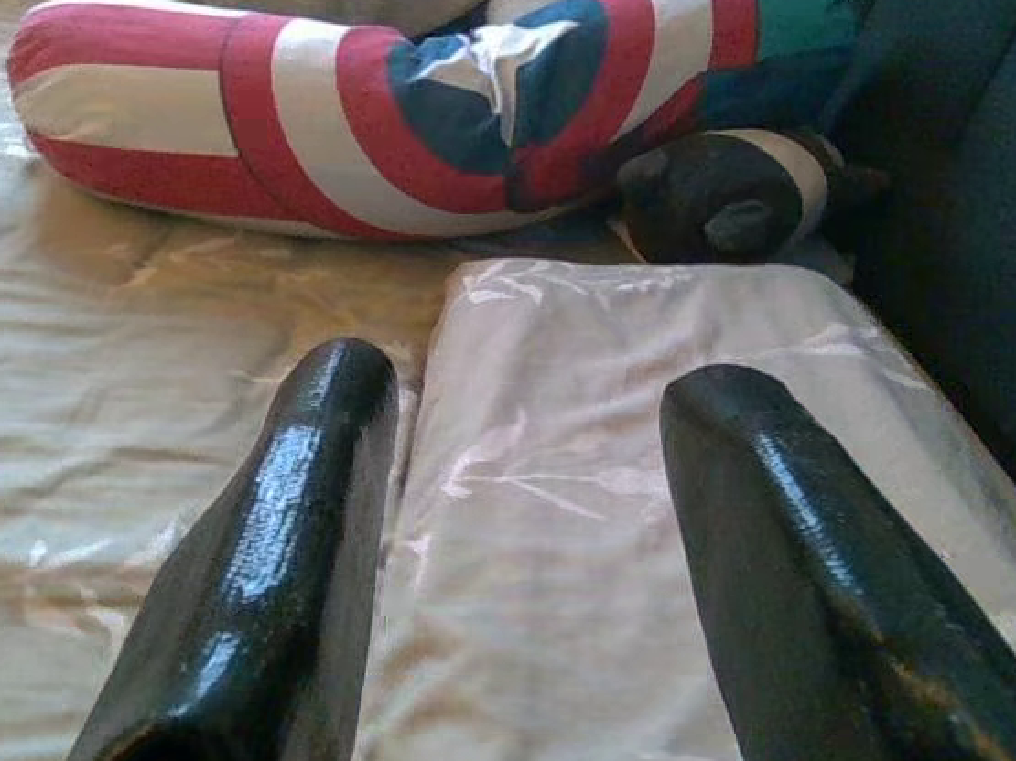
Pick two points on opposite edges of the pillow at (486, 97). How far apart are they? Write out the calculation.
True size ≈ 80.3 cm
Endpoints: (31, 133), (843, 69)
Size in pixels = √((843 − 31)² + (133 − 69)²) = 815 px
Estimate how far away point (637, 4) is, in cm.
70.9
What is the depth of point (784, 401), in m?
0.09
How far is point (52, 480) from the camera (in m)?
0.50
